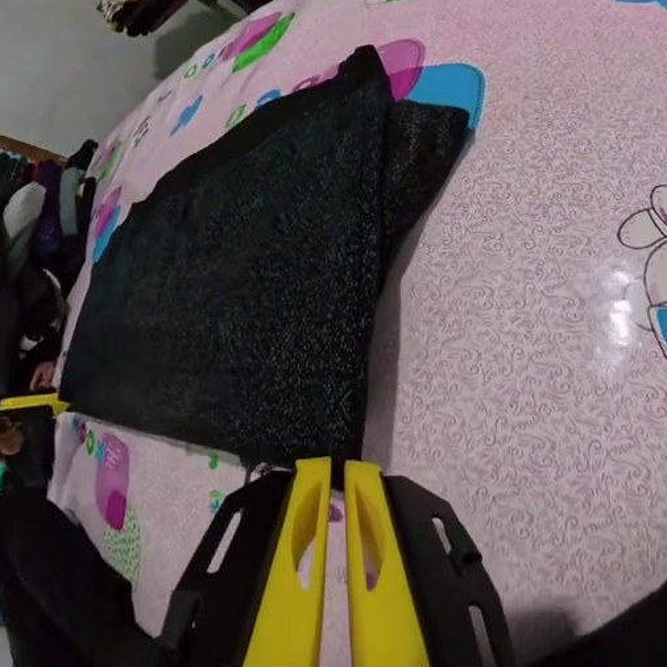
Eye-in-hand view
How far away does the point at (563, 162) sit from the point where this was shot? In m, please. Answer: Depth: 0.237 m.
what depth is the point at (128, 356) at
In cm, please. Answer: The depth is 45.0 cm.
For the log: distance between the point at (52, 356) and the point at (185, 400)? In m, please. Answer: About 0.795 m, straight-line.
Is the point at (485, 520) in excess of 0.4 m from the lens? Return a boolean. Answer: False
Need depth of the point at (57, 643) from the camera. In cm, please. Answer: Around 33.4 cm.
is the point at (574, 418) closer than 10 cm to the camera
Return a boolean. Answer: False
